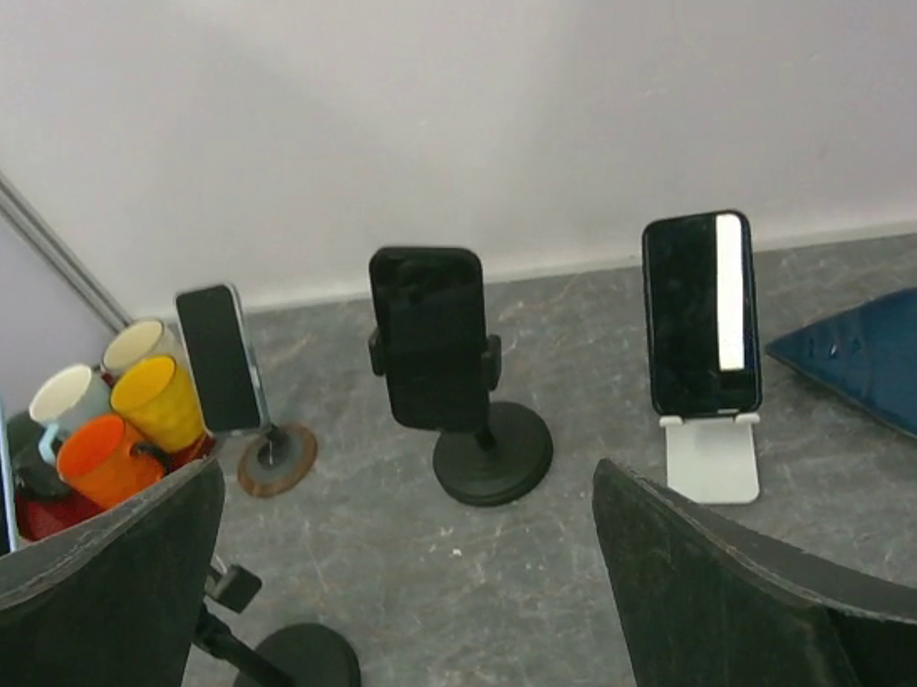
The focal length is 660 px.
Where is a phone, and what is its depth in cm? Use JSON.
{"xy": [698, 255], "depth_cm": 47.6}
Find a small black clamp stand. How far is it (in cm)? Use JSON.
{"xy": [490, 466], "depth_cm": 58.9}
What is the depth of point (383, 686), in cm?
50.7
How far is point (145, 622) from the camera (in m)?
0.108
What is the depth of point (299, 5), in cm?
62.6
